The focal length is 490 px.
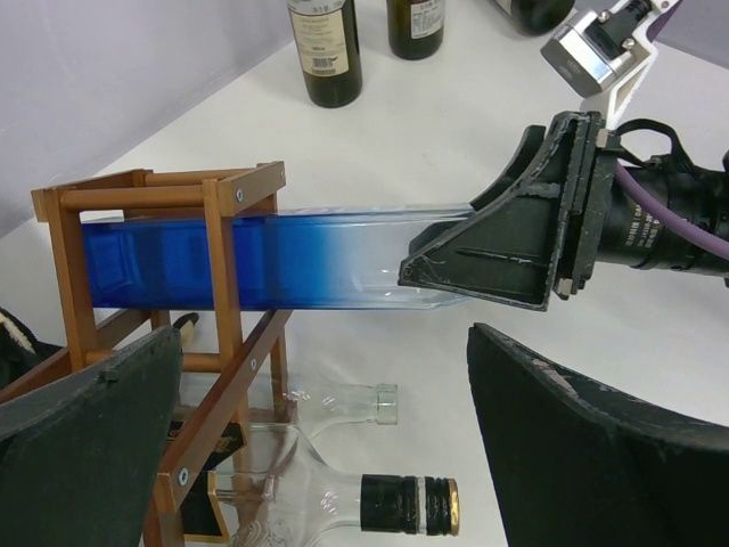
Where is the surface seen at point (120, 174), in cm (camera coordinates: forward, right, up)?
(36.2, -18.7, 7.5)

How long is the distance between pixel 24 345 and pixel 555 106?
601 millimetres

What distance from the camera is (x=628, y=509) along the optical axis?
0.072 meters

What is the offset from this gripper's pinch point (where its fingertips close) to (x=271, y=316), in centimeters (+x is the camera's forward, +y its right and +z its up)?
(18.8, -5.2, -1.0)

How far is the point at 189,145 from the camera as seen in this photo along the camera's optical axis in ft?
2.070

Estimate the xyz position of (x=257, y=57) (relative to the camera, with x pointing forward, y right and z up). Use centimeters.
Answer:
(70.4, -15.6, 31.4)

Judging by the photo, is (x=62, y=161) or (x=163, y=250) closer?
(x=163, y=250)

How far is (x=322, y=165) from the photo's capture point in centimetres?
58.9

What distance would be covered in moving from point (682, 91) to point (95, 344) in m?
0.666

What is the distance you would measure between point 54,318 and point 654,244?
0.556 metres

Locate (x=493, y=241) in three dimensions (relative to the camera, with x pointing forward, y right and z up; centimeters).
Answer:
(27.1, 6.9, 1.8)

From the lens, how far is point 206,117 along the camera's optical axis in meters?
0.655

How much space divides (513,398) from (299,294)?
223 mm

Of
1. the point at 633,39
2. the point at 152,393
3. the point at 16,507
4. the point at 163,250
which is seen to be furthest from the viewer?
the point at 163,250

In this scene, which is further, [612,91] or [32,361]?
[32,361]

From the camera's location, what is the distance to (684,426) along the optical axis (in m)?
0.077

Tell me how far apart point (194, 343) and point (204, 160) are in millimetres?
255

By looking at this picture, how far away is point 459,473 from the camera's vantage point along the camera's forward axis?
405 millimetres

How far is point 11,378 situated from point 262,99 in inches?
17.96

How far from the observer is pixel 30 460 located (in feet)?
0.228

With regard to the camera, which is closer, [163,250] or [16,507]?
[16,507]

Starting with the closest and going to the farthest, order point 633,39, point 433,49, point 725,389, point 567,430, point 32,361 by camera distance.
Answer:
point 567,430 → point 633,39 → point 32,361 → point 725,389 → point 433,49

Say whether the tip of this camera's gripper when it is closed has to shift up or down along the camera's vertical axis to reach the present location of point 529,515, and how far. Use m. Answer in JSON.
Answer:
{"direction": "down", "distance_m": 0.032}

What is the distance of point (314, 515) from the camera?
26.1 centimetres

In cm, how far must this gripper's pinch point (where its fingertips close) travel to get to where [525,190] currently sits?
15.8

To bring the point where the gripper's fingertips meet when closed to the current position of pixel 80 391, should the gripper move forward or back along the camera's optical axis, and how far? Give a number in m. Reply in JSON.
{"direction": "back", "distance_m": 0.059}

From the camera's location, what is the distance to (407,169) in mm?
573
